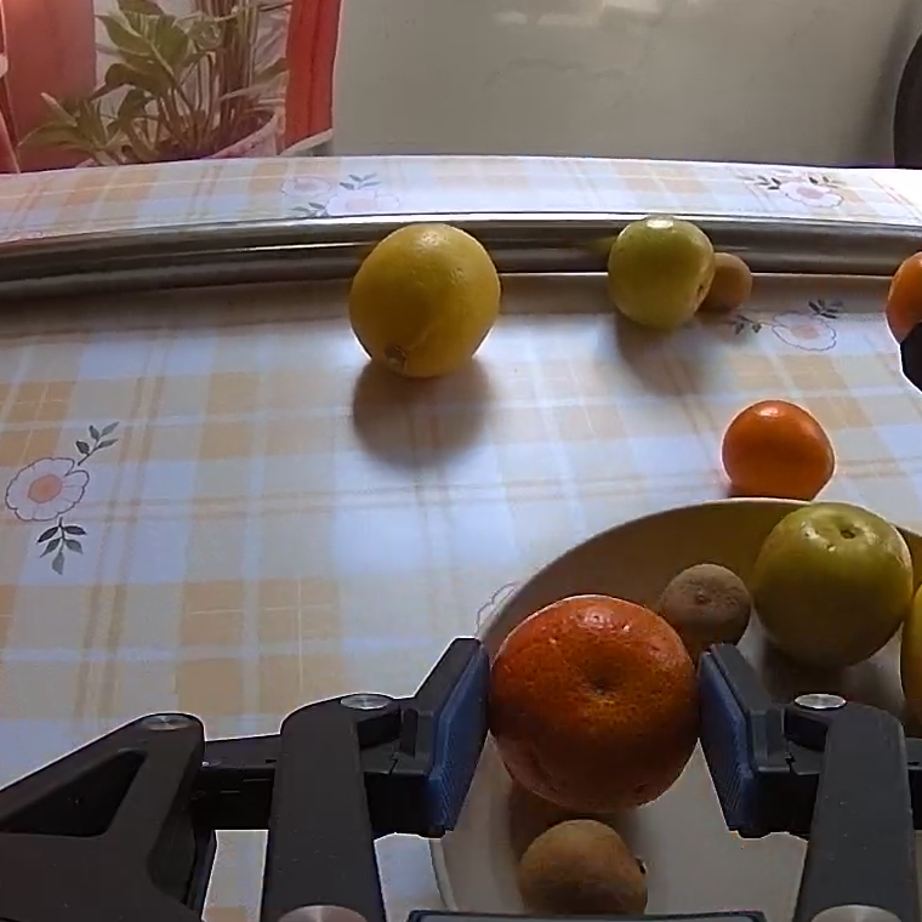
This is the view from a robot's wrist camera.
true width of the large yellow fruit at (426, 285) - 5.2 cm
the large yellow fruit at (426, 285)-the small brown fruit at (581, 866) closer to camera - the small brown fruit
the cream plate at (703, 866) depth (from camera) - 20.9 cm
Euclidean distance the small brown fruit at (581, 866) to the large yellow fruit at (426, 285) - 20.7 cm
